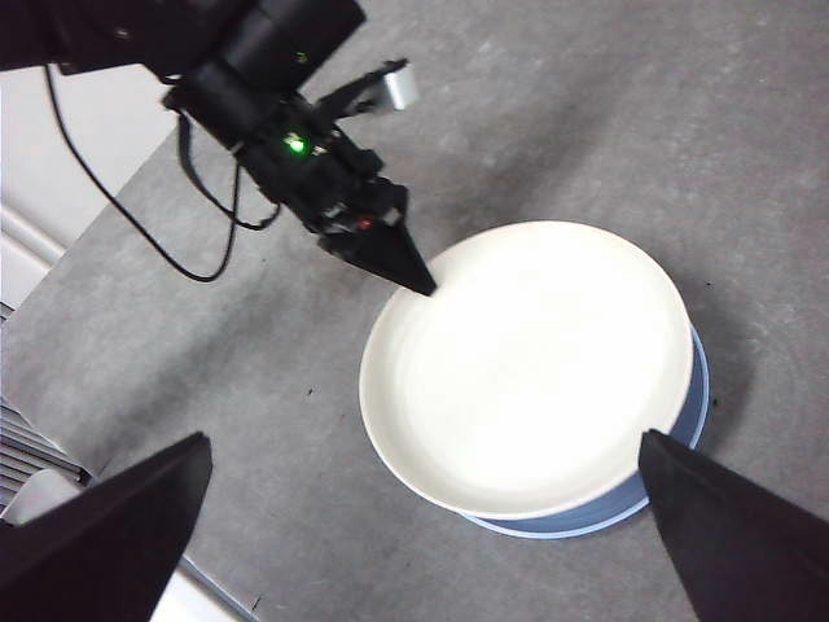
Edge to edge, the white plate at (513, 388) spans 7.9 inches.
The white plate at (513, 388) is at a depth of 14.8 inches.
The photo places the blue plate at (626, 499) at a depth of 13.1 inches.
